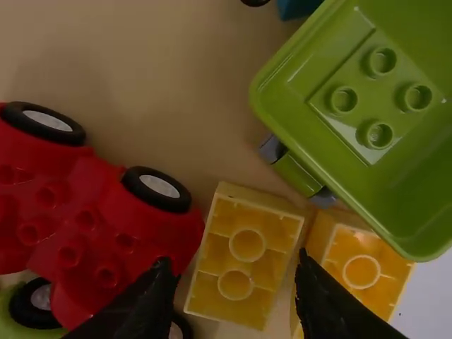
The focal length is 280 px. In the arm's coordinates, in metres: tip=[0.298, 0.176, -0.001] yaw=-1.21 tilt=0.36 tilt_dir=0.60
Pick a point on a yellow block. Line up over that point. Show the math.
Yellow block: at (247, 247)
Where the gripper would land: (234, 268)
Gap right in the image ≈ 0.004 m
Gap up in the image ≈ 0.008 m
Image right, in the arm's axes = (cos(yaw), sin(yaw)) = (cos(-1.21), sin(-1.21)) = (0.353, -0.936)
Image up, in the arm's axes = (-sin(yaw), cos(yaw)) = (0.936, 0.353)
Move = gap right × image right + gap up × image up = 0.004 × (0.353, -0.936) + 0.008 × (0.936, 0.353) = (0.009, -0.001) m
New position = tip + move = (0.298, 0.176) + (0.009, -0.001) = (0.307, 0.175) m
Length of the move = √(0.009² + (-0.001)²) = 0.009 m
Lined up before moving (within 0.02 m)? 0.009 < 0.02, so yes
